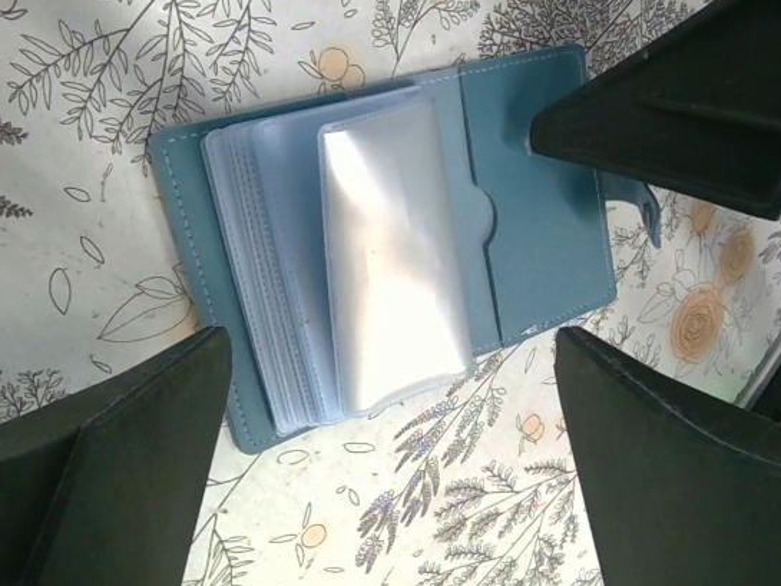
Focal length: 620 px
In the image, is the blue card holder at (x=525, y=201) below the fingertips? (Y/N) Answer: N
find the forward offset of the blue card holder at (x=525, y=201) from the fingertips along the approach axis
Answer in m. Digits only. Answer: 0.079
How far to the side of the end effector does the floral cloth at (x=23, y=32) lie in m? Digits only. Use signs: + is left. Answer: 0.090
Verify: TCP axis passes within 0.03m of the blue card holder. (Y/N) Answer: N
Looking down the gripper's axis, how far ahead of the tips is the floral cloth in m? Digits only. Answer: 0.055
